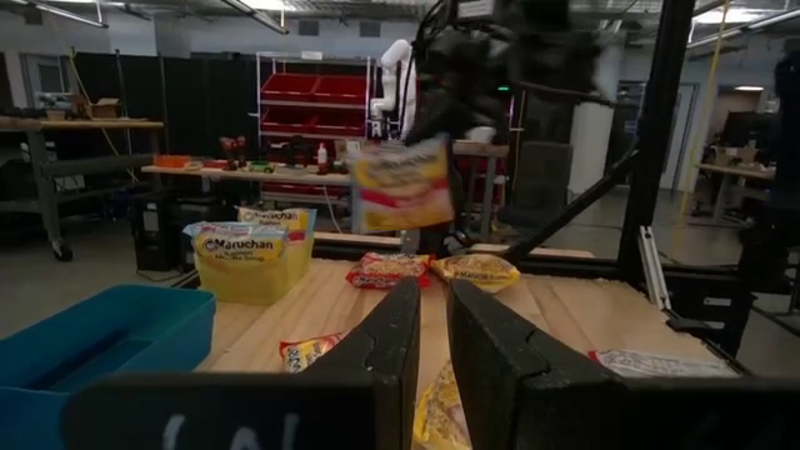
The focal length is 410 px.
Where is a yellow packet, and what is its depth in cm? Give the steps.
Pixel: (493, 274)
Opposite edges: (442, 259), (515, 280)
Size in the image = sqrt((515 - 442)^2 + (280 - 259)^2) = 76 px
Real size ≈ 12.2 cm
Distance = focal length * real size / size in the image = 410 * 12.2 / 76 = 65.8 cm
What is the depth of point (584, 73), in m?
0.444
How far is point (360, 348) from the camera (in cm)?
6.7
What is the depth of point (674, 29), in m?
0.646
